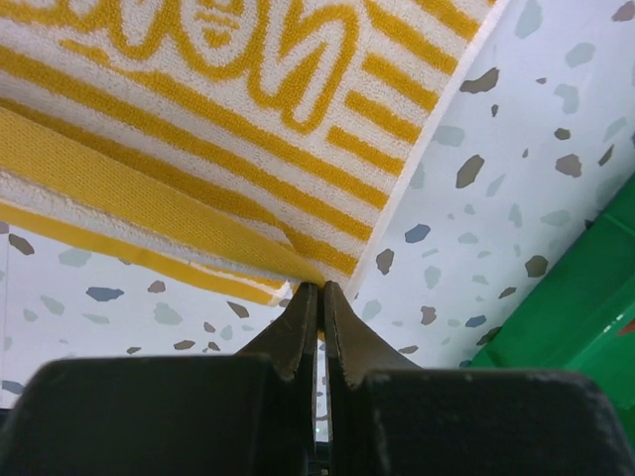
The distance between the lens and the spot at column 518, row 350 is 27 cm.
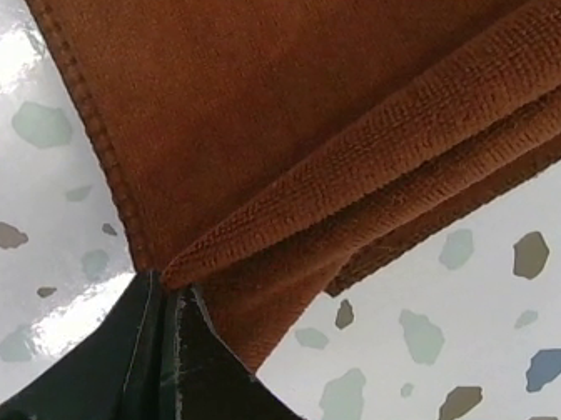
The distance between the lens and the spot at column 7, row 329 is 21 cm.
